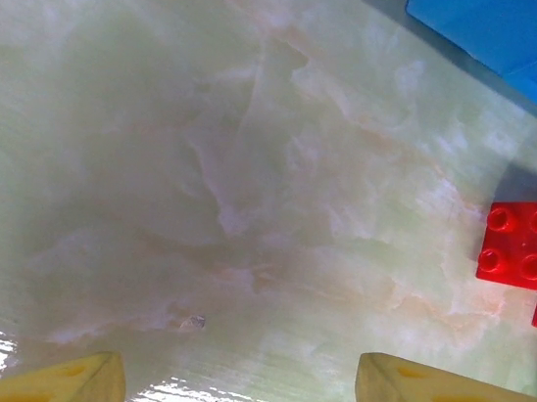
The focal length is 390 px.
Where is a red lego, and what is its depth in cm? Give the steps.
Pixel: (516, 243)
Opposite edges: (512, 200), (512, 285)
Span in the image = 285 - 200 = 85 px
Actual span ≈ 3.2 cm
Distance from the camera = focal length * actual span / span in the image = 390 * 3.2 / 85 = 14.7 cm
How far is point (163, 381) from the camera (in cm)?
11.7
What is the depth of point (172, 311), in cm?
11.7
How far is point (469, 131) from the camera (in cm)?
14.9
